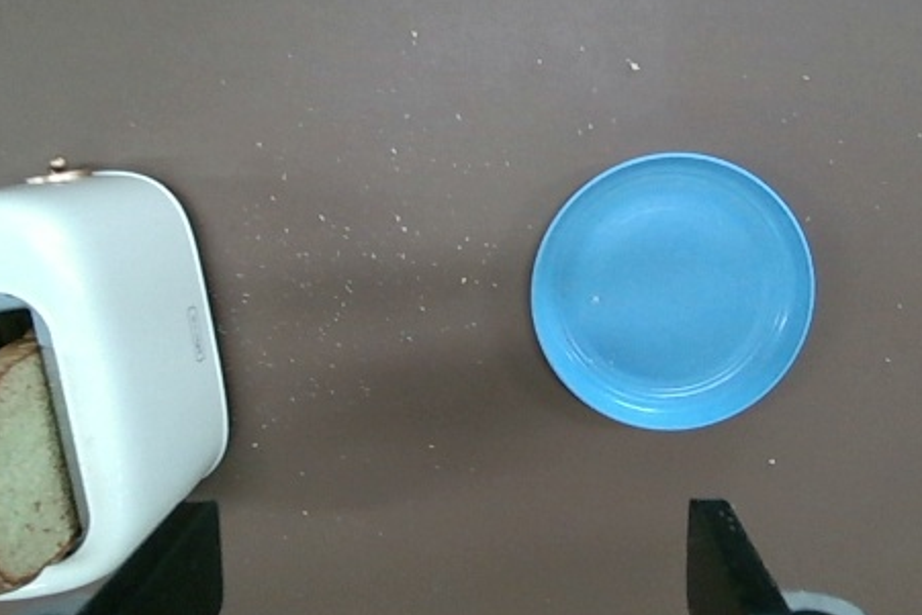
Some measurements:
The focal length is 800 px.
<question>Please work out how wide the blue plate seen at (673, 293) is. Answer in m.</question>
<answer>0.199</answer>
<question>Of the white toaster seen at (115, 332) and the blue plate seen at (673, 293), which one is farther from the camera?</question>
<answer>blue plate</answer>
<question>Estimate the real-world distance between the white toaster seen at (115, 332) and the blue plate seen at (673, 293). Answer in m.</question>
<answer>0.360</answer>
